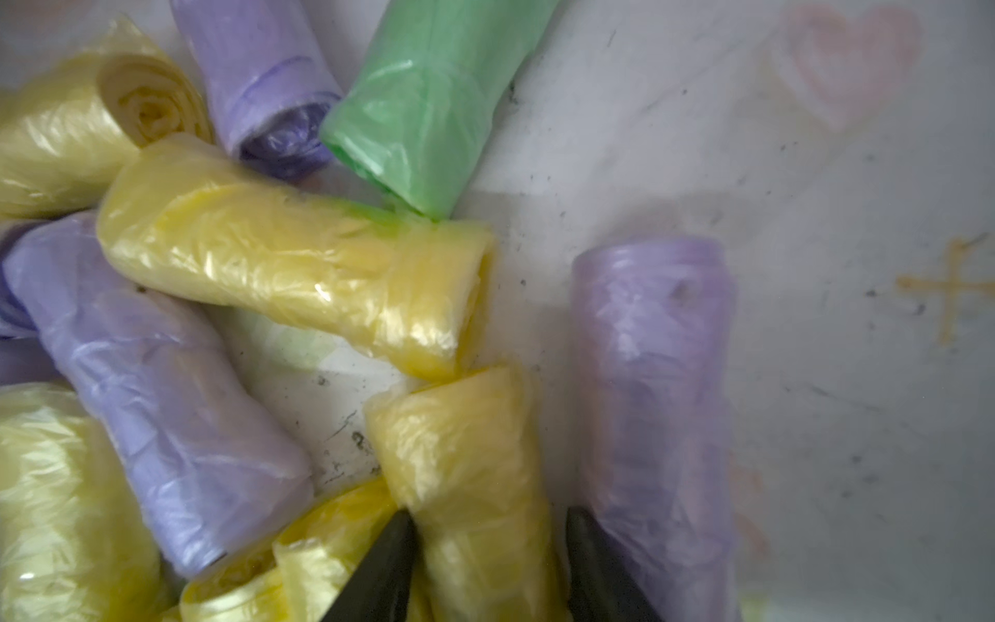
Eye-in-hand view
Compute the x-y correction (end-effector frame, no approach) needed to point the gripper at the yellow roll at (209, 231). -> left 2.9 in, then up 2.7 in
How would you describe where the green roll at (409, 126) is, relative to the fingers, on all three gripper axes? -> left 0.8 in, then up 3.5 in, then forward 1.2 in
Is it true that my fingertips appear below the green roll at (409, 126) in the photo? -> yes
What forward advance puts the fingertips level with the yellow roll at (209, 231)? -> ~1.0 in
